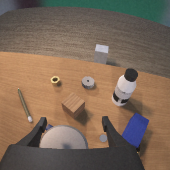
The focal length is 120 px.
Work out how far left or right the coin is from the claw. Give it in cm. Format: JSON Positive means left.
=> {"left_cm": -5.9}
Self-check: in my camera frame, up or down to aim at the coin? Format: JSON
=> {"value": "down"}
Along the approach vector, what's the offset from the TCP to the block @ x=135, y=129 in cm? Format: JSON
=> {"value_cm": 6.7}
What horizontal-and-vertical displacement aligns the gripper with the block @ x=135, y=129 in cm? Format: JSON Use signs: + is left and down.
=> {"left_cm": -12.7, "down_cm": 8.8}
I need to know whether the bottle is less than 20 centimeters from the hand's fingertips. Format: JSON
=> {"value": true}
